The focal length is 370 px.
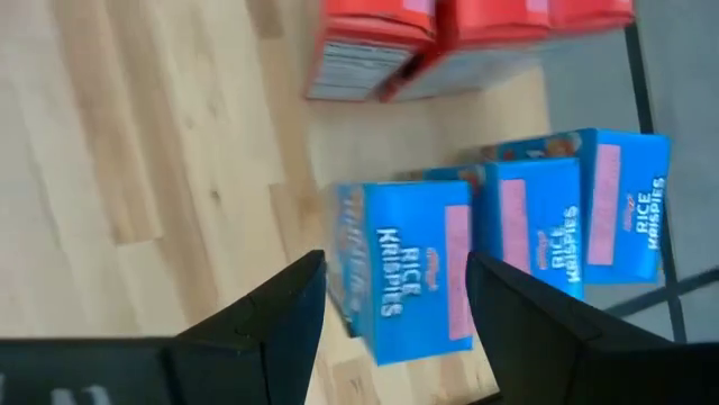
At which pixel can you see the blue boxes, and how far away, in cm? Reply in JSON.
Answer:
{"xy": [528, 225], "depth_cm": 14.7}

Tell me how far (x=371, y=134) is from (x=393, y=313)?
15.2cm

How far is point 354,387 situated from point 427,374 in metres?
0.09

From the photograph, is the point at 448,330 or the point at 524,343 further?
the point at 448,330

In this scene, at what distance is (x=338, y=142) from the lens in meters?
0.25

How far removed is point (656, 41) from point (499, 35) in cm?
173.5

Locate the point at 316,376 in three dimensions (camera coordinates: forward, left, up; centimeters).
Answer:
(41.1, 5.3, -19.5)

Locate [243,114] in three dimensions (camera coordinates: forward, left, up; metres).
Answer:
(0.376, 0.125, 0.095)

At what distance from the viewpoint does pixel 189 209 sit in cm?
36.8

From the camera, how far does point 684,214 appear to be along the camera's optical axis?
58.36 inches

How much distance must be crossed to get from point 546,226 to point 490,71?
0.11 metres

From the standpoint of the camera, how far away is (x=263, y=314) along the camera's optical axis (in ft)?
0.22

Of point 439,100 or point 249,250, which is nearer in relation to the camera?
point 439,100

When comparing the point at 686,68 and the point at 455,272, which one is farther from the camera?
the point at 686,68

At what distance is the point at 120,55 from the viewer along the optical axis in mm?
345

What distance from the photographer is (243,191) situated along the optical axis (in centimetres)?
38.1

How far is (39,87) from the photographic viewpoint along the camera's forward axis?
1.083 ft

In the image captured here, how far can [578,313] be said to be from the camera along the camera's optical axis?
0.218ft
